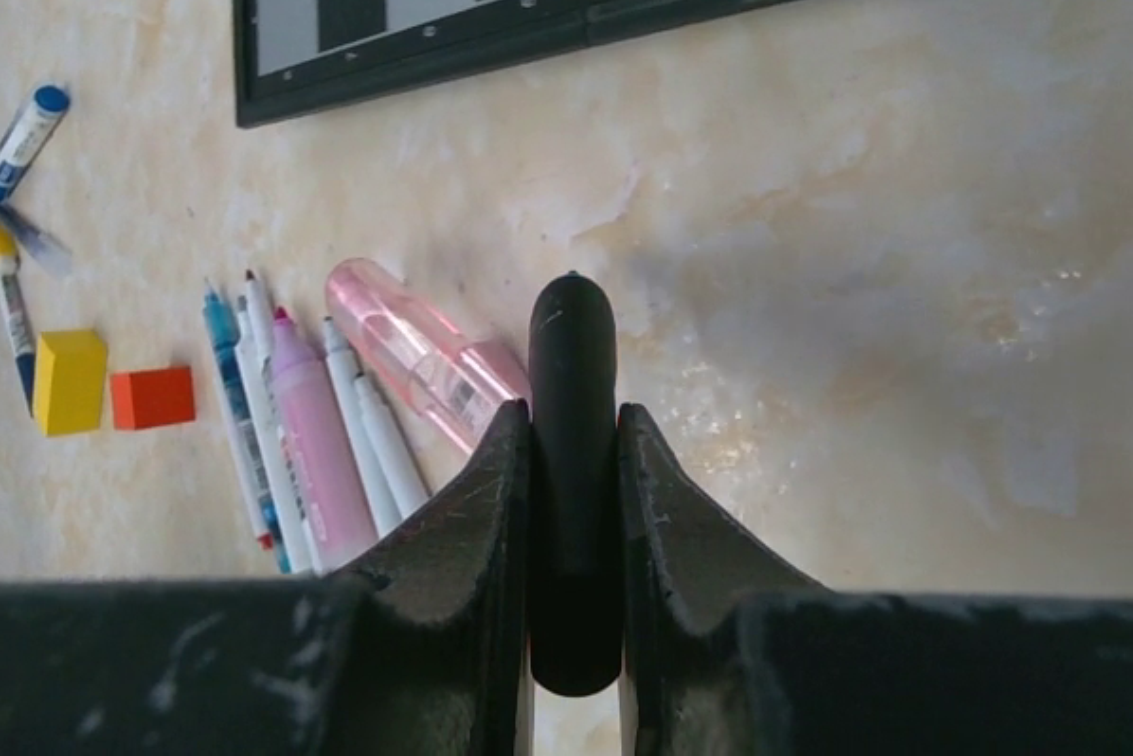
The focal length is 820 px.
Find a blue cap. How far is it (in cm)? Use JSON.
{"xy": [52, 97], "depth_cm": 44.0}
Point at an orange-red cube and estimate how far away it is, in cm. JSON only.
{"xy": [152, 395], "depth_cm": 34.7}
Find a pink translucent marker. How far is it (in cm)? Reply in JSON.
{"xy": [453, 376], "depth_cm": 21.0}
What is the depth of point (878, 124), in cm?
15.3
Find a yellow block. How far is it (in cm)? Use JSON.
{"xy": [67, 396], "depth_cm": 42.3}
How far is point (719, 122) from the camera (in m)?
0.176
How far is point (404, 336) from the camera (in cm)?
21.1
